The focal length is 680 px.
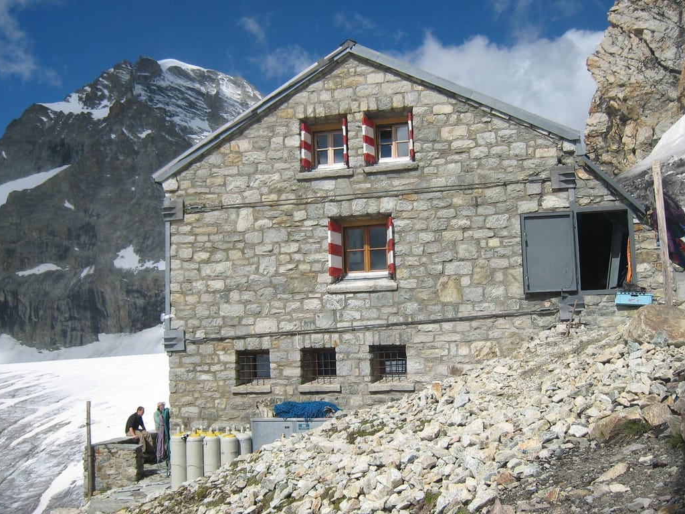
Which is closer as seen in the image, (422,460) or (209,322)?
(422,460)

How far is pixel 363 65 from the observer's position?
11.6 m

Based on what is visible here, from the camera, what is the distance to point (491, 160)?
430 inches

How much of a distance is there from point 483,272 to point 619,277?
2797 millimetres

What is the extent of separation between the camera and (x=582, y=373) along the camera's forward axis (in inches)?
277

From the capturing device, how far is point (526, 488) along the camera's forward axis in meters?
4.91

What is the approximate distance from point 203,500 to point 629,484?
569cm

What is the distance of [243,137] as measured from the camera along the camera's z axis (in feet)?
39.1

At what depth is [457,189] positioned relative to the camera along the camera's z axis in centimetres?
1099

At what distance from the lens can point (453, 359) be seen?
1081 centimetres

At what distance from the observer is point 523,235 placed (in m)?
10.7

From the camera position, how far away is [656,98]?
109 ft

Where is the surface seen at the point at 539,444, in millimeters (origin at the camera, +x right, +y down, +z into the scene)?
(1626, 1550, 5505)

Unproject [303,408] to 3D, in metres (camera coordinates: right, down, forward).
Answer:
(-0.62, 2.43, 10.91)

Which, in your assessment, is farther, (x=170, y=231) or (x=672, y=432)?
(x=170, y=231)

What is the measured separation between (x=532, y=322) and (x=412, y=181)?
119 inches

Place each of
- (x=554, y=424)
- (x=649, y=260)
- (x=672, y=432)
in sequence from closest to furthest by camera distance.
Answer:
(x=672, y=432) → (x=554, y=424) → (x=649, y=260)

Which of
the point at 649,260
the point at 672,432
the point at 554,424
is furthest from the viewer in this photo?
the point at 649,260

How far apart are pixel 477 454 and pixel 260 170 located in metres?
7.27

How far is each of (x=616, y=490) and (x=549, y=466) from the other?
0.79 metres

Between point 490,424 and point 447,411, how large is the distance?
4.40 feet

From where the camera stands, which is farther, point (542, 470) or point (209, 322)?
point (209, 322)

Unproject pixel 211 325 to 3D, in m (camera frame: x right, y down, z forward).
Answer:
(-2.22, 1.17, 11.72)
